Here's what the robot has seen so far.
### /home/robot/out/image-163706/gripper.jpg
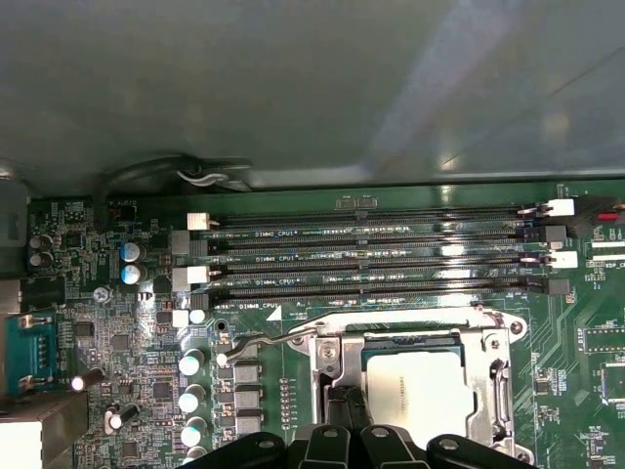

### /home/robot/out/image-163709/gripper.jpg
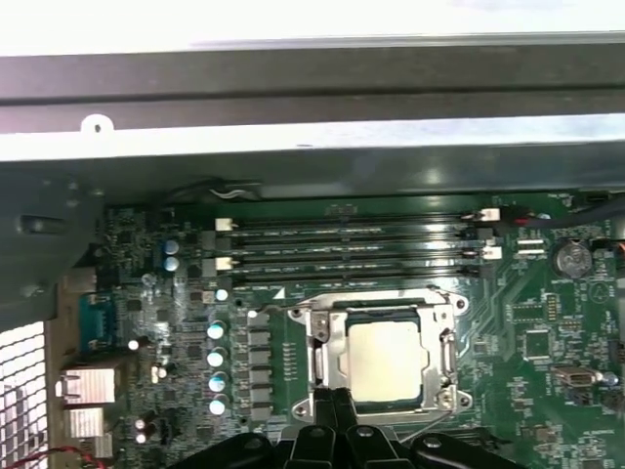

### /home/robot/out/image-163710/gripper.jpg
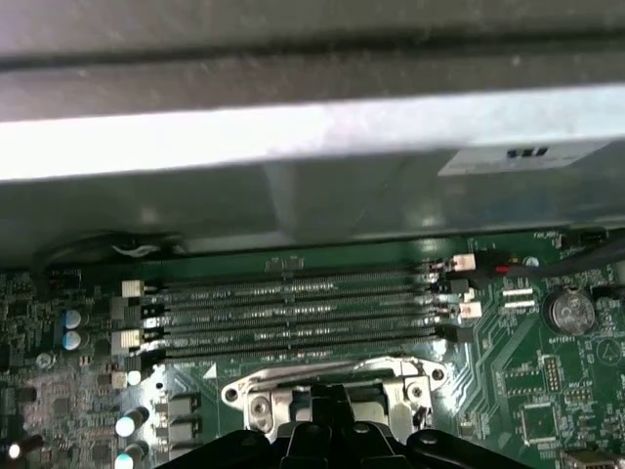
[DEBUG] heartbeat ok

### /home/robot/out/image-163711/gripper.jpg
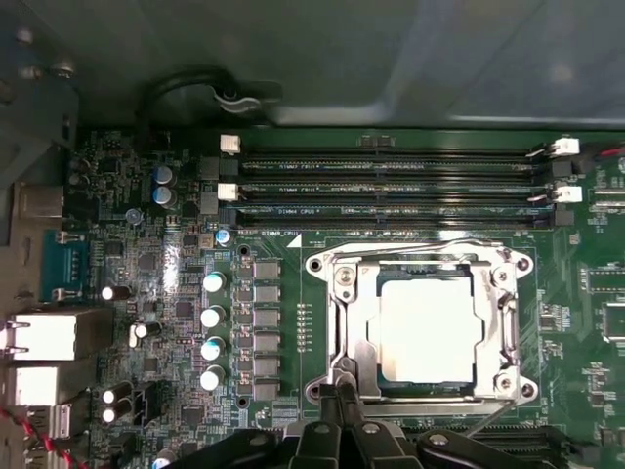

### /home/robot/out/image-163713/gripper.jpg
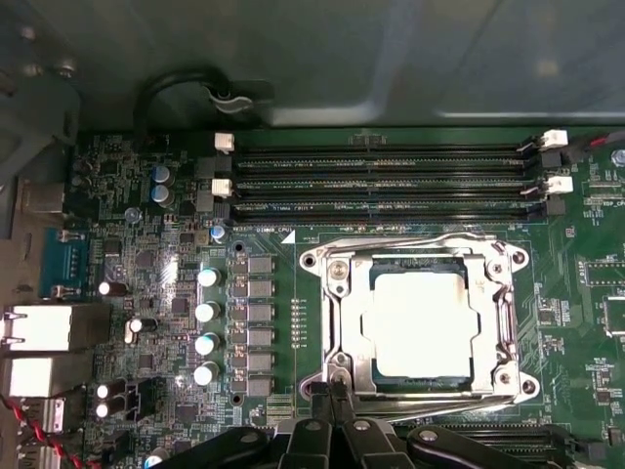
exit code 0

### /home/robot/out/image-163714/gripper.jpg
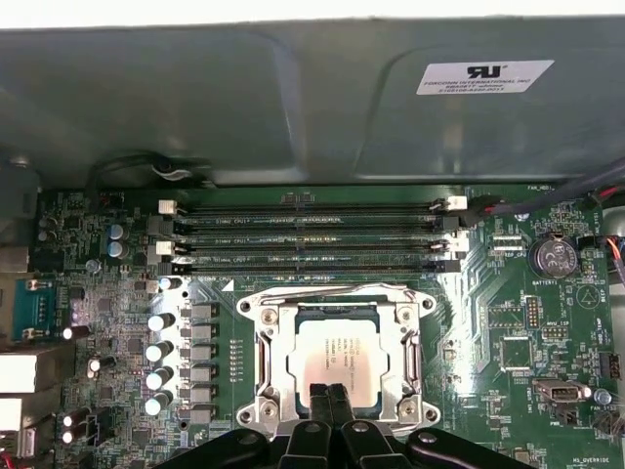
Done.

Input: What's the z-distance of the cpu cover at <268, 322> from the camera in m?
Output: 0.193
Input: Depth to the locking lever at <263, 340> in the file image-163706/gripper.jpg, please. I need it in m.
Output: 0.161
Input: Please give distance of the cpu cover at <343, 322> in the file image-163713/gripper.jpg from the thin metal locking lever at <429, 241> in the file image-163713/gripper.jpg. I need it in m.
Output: 0.052
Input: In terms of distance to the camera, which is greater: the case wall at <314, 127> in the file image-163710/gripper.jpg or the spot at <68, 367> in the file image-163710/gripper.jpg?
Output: spot at <68, 367> in the file image-163710/gripper.jpg
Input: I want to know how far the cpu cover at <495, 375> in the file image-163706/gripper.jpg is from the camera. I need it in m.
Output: 0.158
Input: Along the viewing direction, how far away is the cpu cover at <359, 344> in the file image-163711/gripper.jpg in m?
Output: 0.164
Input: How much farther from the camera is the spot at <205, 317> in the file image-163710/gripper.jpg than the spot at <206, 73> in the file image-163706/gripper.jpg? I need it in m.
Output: 0.104
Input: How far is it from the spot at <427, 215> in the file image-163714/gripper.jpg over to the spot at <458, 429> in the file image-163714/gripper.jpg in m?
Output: 0.109
